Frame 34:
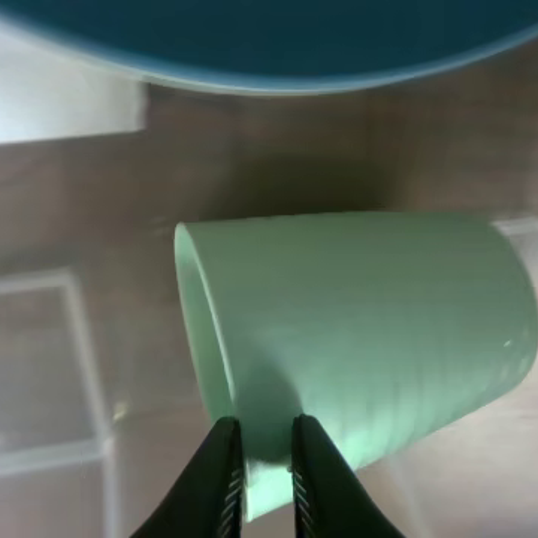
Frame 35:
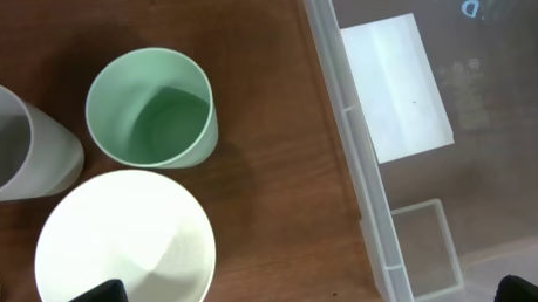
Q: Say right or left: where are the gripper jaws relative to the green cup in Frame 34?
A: left
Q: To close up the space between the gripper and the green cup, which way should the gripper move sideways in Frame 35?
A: left
